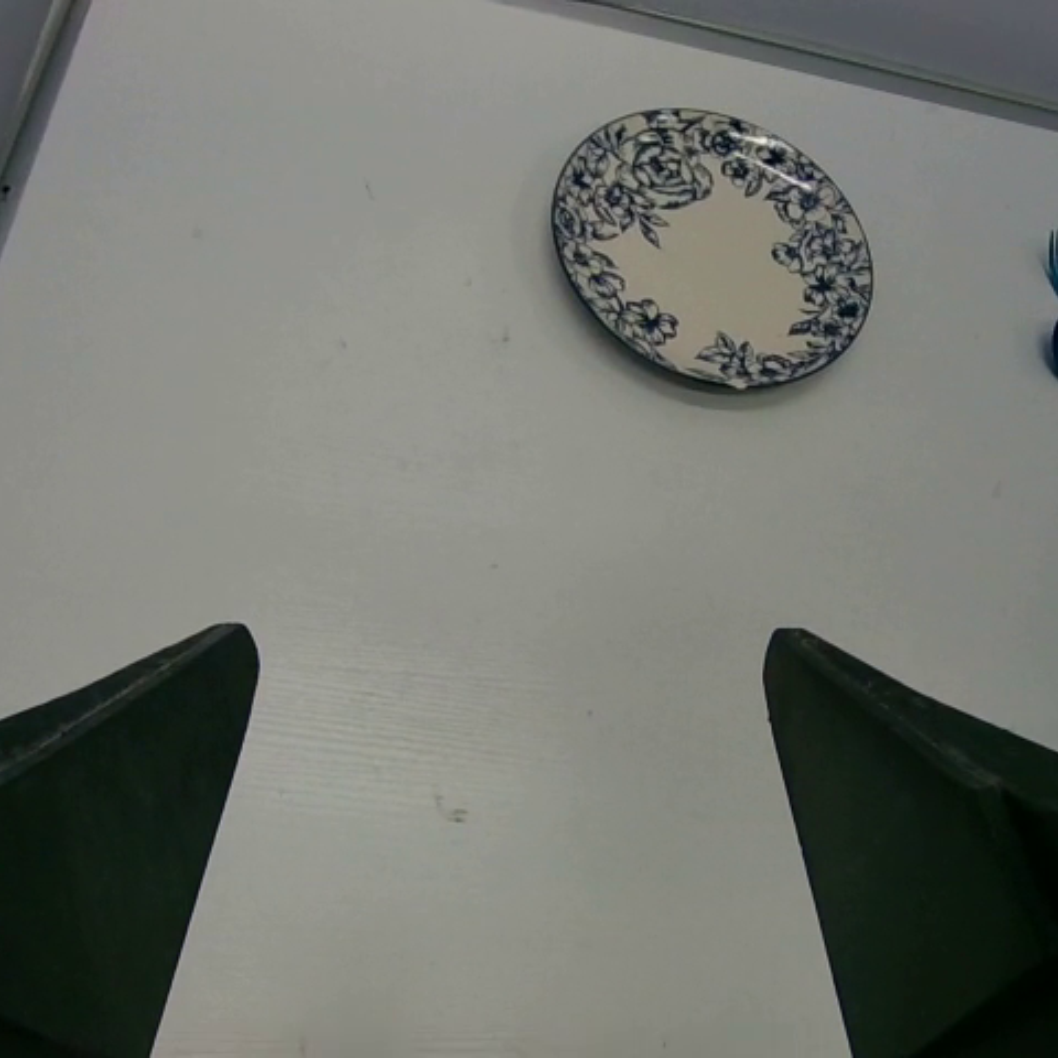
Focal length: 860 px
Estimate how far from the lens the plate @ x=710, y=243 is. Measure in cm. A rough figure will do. 56 centimeters
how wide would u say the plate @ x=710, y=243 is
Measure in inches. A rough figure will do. 8 inches
